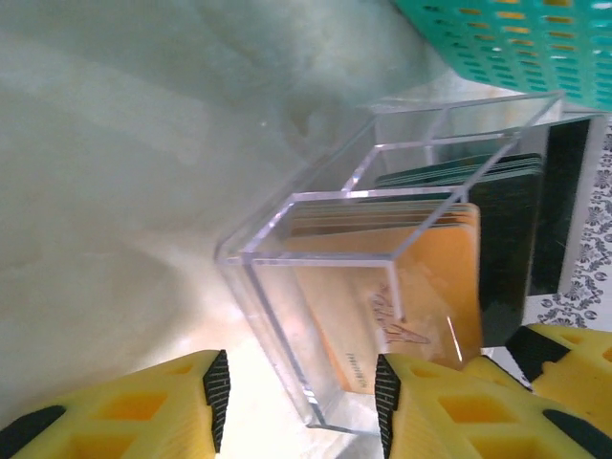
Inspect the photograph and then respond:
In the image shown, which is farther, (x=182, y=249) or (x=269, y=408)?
(x=269, y=408)

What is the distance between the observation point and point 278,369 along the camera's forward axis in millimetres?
143

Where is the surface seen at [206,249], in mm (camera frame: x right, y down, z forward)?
(-26, 5, 105)

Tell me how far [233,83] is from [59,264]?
6.1 cm

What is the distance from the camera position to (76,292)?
8.1cm

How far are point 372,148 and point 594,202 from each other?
60.3 centimetres

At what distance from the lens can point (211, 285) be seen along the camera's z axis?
110mm

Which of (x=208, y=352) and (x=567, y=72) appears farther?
(x=567, y=72)

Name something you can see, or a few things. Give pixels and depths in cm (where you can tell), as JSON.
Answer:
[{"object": "clear box", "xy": [325, 286]}, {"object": "orange card", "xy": [431, 278], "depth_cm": 11.2}]

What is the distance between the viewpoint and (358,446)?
0.220 metres

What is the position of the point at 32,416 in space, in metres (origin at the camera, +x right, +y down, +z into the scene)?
(-0.043, 0.030, 0.060)

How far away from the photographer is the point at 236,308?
0.119 metres

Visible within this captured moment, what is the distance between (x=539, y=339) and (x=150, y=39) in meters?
0.147

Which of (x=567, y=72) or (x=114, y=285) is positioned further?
(x=567, y=72)

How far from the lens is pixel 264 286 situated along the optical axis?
0.126 metres

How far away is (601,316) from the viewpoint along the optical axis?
0.549m

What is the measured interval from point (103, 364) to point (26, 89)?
6.1cm

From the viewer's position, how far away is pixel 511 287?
12.8 centimetres
